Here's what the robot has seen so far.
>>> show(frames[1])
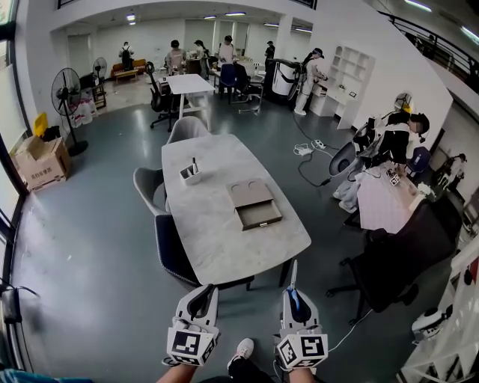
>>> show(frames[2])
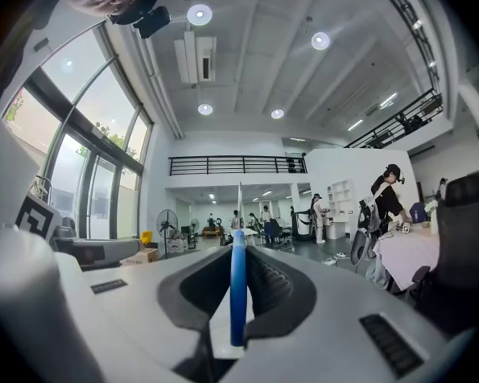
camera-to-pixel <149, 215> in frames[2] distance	9.7 feet
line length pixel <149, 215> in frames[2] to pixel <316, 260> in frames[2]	14.3 feet
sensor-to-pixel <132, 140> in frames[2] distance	8.7 feet
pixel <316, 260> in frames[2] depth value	7.0 feet
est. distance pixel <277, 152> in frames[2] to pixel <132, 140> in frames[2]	17.7 feet
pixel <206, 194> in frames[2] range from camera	19.3 feet
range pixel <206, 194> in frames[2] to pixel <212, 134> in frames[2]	9.3 feet
